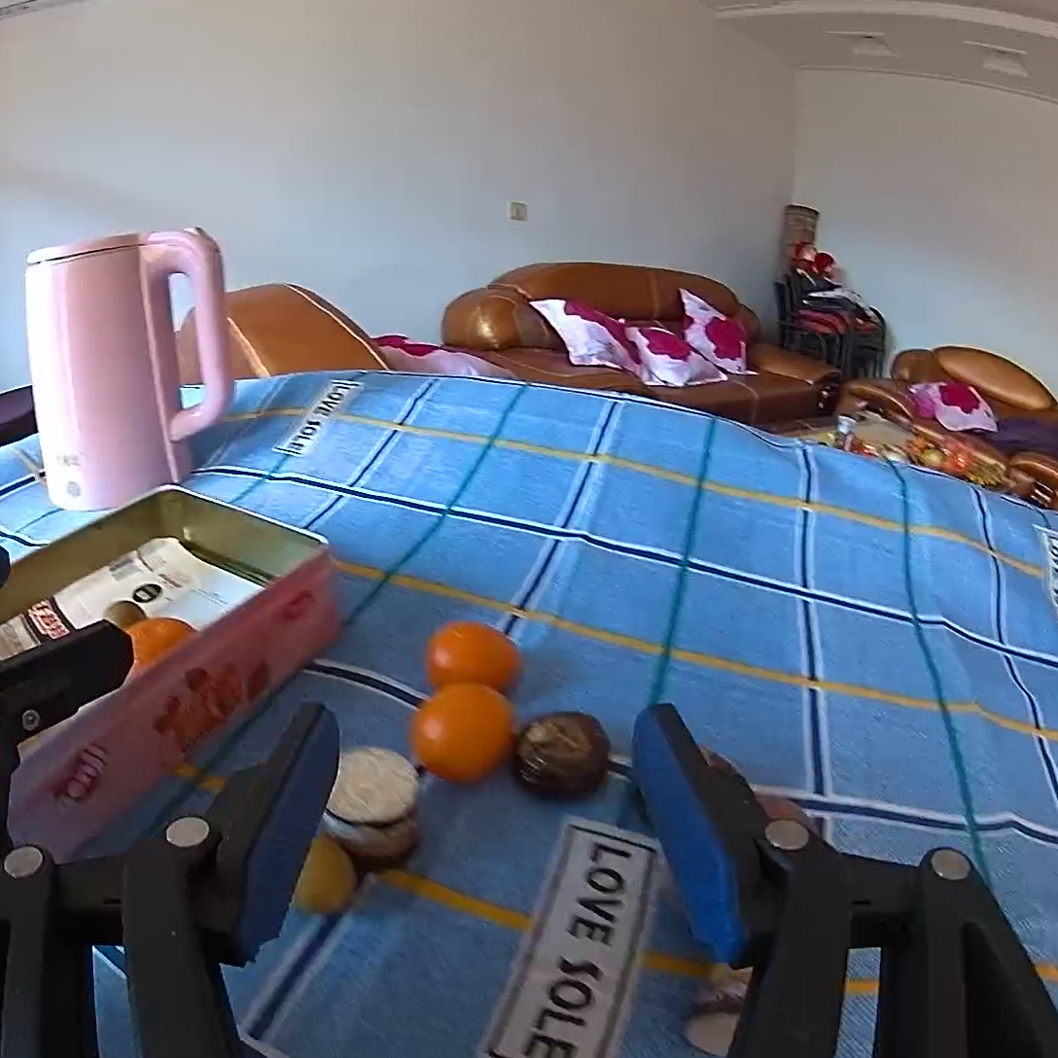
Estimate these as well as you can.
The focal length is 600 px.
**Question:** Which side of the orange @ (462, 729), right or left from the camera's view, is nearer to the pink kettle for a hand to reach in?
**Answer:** Left

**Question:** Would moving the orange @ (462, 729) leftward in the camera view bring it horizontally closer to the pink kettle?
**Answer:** Yes

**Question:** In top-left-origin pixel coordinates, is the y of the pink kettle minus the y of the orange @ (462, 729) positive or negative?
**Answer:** Negative

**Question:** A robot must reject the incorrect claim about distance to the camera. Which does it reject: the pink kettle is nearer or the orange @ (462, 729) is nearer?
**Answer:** The pink kettle is nearer

